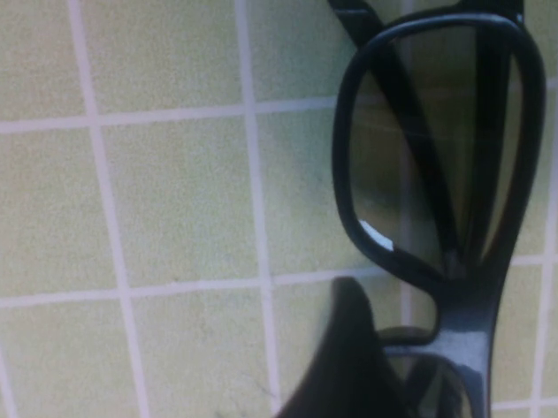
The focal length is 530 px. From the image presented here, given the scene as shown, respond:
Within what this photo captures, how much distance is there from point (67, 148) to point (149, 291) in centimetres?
4.6

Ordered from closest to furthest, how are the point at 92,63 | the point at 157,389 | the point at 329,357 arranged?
the point at 329,357 → the point at 92,63 → the point at 157,389

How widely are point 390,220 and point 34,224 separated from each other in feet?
0.328

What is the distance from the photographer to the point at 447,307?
5.54 inches

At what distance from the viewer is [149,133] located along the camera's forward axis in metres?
0.145

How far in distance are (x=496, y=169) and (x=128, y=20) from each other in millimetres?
104

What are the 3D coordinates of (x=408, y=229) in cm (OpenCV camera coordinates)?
(3.7, 0.6, 15.4)

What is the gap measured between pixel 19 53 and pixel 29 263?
57mm

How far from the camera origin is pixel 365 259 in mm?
158

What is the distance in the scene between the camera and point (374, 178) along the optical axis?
0.150 meters

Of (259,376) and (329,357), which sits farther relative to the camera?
(259,376)

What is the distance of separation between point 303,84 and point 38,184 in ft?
0.252

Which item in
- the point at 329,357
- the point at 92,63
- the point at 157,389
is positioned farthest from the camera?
the point at 157,389

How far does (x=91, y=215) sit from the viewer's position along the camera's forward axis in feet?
0.492

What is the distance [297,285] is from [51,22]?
0.096 m

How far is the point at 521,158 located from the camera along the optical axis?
14.7cm

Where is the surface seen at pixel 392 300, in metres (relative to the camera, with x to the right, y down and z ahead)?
(0.034, 0.028, 0.162)

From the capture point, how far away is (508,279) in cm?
16.5

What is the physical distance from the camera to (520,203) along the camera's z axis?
0.150 metres

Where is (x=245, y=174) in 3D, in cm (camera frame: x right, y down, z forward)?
(-0.9, -1.0, 14.9)

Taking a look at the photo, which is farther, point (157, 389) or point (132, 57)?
point (157, 389)

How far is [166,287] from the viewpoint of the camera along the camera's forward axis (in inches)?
6.16

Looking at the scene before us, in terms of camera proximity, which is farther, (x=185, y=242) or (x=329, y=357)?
(x=185, y=242)
